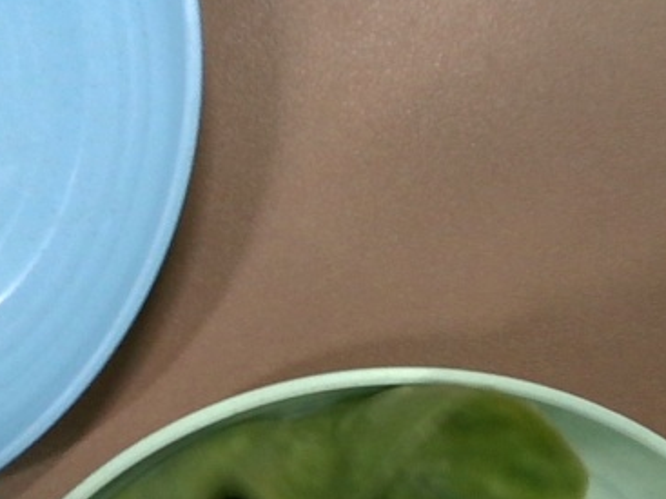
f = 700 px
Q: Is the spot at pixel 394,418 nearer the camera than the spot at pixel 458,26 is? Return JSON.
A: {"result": true}
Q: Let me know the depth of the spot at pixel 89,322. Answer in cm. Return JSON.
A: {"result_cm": 13.8}
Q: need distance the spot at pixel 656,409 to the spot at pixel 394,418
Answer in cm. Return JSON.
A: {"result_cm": 7.3}
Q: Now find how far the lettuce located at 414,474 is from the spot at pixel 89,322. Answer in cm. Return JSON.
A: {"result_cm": 7.0}
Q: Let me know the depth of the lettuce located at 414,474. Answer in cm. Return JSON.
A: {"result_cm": 13.3}
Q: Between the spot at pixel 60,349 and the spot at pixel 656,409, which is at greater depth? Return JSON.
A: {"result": "spot at pixel 656,409"}
